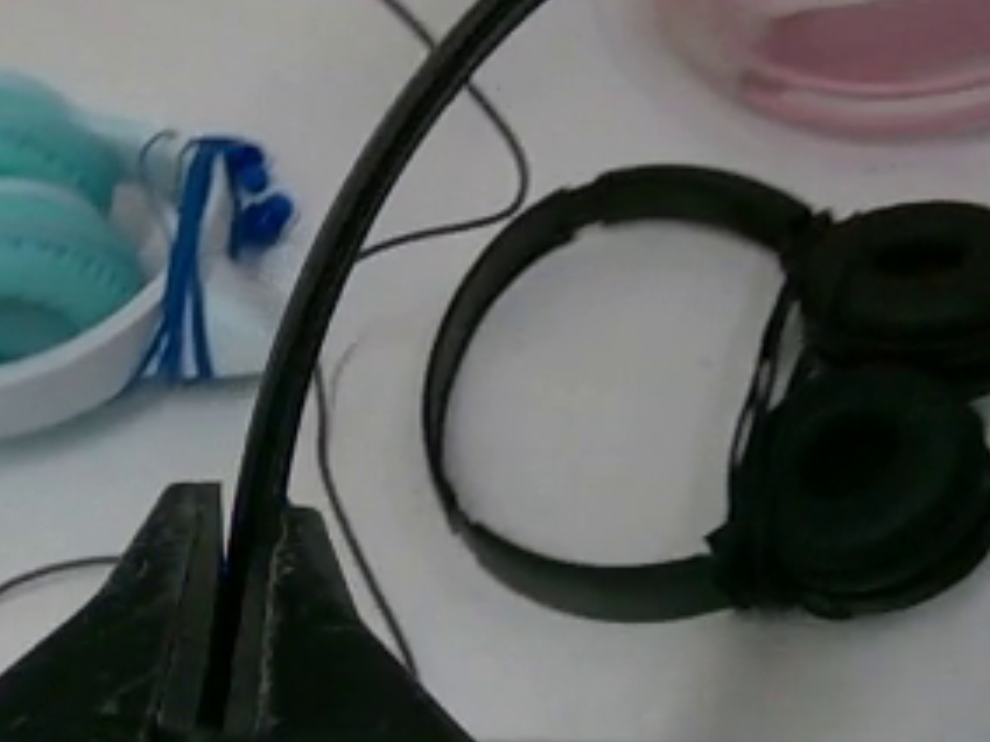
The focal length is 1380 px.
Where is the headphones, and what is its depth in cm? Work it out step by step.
Location: (865, 474)
Edges: (425, 393), (984, 393)
Size in the image = 984 − 425 = 559 px
Actual size ≈ 16.4 cm
Depth = focal length × actual size / size in the image = 1380 × 16.4 / 559 = 40.5 cm
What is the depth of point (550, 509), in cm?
42.4
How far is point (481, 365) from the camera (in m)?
0.460
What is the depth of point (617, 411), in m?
0.441
